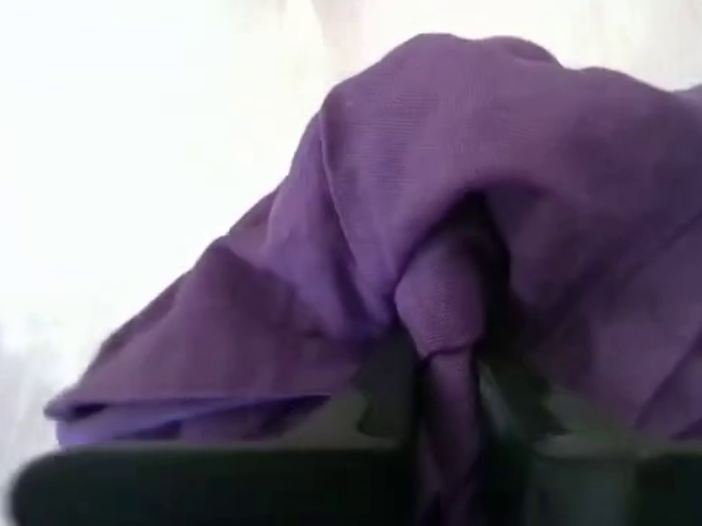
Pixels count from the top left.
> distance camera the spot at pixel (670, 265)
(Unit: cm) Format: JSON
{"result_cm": 10.6}
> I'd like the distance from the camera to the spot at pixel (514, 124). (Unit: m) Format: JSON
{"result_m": 0.096}
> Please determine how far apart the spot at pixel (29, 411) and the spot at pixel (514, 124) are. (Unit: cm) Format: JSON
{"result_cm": 14.0}
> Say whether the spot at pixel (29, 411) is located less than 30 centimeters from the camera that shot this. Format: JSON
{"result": true}
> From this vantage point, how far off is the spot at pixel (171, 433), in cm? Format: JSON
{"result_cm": 10.7}
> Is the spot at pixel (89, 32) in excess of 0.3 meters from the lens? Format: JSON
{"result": false}
